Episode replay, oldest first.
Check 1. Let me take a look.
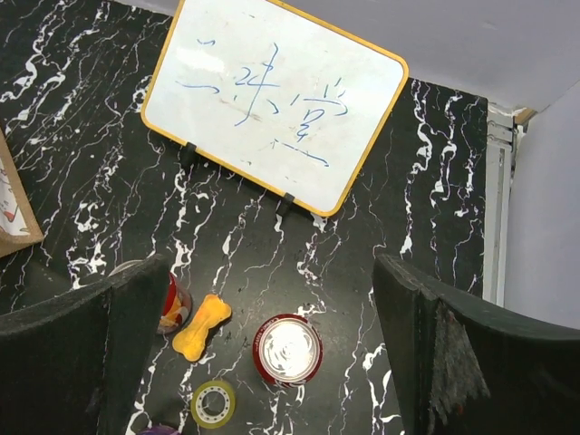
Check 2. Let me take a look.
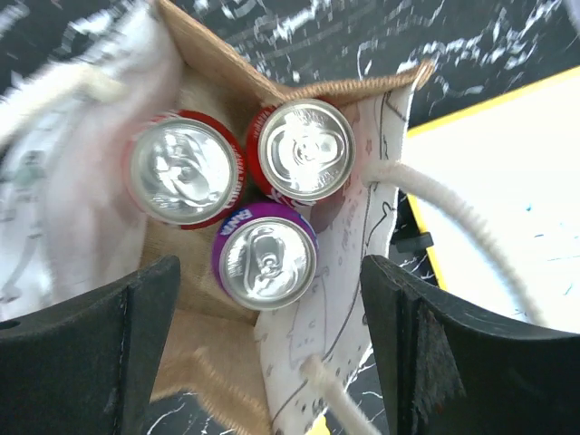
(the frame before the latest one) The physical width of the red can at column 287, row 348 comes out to 6.3 centimetres.
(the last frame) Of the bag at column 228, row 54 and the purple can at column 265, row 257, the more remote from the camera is the purple can.
